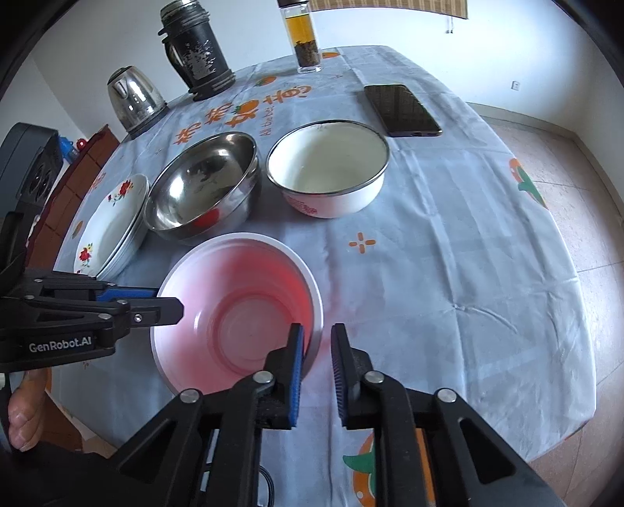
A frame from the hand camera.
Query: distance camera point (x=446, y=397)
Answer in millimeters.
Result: 60 millimeters
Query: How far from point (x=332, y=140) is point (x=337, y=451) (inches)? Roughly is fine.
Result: 11 inches
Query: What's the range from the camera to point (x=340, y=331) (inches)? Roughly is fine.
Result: 4 inches
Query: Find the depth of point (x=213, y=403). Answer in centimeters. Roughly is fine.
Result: 7 centimeters
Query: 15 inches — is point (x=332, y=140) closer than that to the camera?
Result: Yes
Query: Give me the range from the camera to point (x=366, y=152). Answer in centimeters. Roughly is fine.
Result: 20 centimeters
